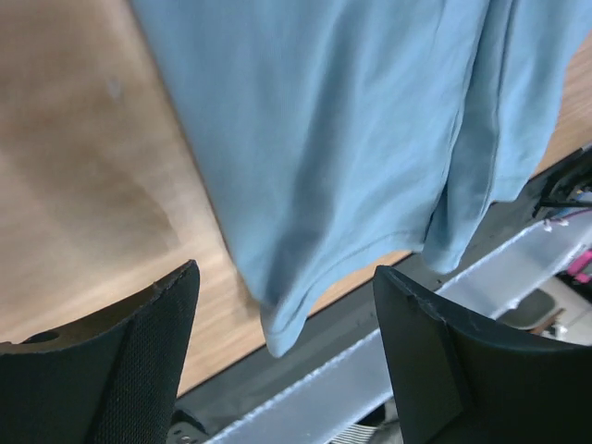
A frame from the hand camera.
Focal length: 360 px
What's the straight-line gap from fingertip to the grey-blue cloth t-shirt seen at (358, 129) in centimeters? Number only.
6
